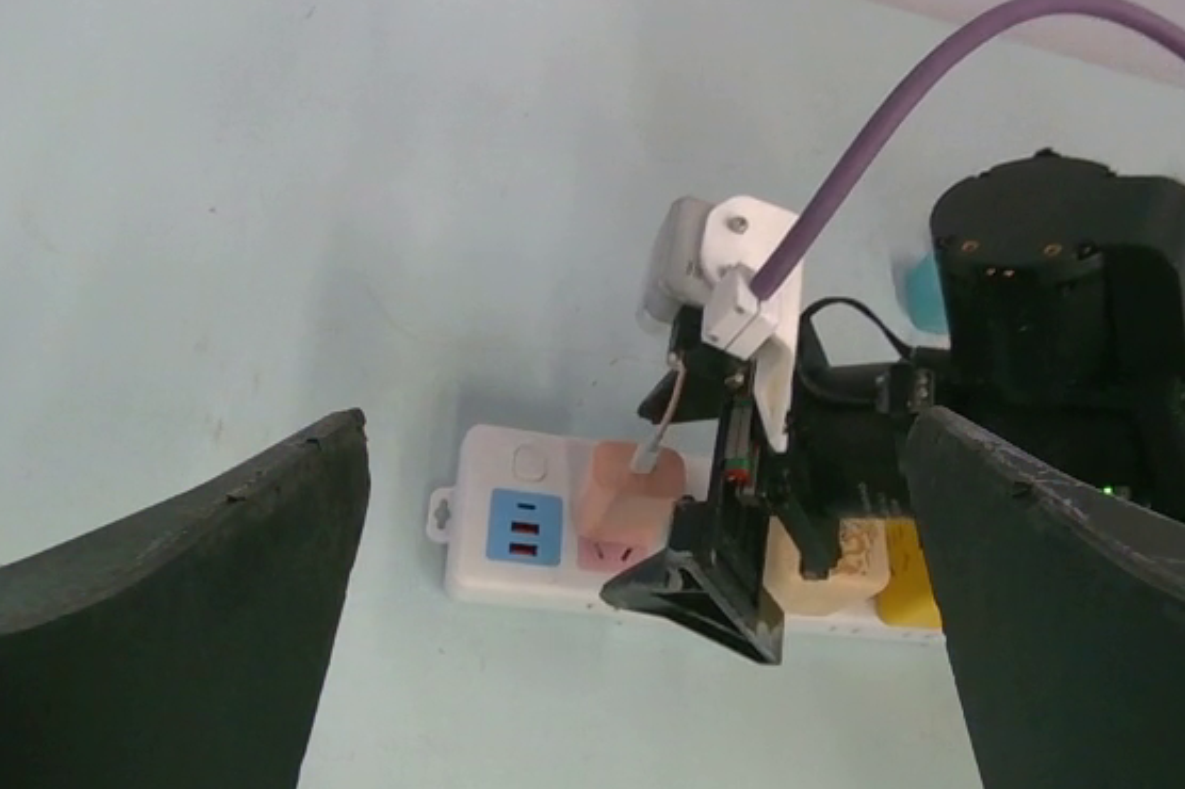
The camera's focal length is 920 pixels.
Is the blue USB block at (523, 512) narrow enough to fit between fingers with a 10 mm opening? (Y/N)

N

Camera directions only: what left/right, up/down and forward/back move takes the blue USB block at (523, 512) to the white power strip at (542, 570)? In millimeters, please.

10 mm right; 24 mm down; 11 mm back

